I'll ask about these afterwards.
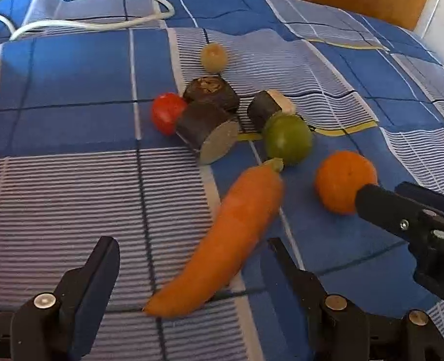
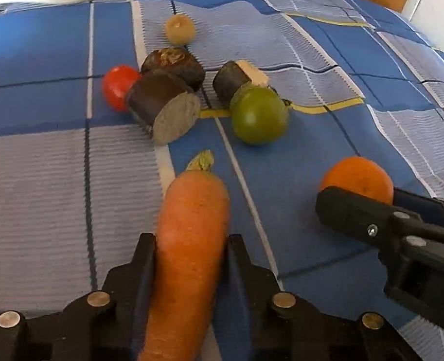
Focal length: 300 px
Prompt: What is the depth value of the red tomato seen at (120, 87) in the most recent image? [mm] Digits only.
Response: 158

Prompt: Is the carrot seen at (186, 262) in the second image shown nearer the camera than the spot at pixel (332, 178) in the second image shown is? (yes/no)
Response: Yes

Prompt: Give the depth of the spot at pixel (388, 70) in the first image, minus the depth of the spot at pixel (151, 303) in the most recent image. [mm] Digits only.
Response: 238

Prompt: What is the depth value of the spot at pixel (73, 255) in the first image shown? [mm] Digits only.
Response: 138

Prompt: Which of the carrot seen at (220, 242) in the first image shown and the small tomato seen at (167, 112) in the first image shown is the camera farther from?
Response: small tomato

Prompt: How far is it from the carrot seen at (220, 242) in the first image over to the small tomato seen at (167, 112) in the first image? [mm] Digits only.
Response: 96

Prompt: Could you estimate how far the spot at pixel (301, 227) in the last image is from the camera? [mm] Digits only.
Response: 149

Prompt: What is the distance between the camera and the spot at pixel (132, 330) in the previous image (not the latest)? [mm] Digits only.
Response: 122

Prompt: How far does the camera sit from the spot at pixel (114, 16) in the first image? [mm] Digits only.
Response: 286

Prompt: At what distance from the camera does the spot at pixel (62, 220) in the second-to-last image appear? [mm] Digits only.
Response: 149

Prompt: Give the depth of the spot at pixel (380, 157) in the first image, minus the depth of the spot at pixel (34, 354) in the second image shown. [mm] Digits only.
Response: 165

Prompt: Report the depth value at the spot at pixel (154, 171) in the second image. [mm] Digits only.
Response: 153

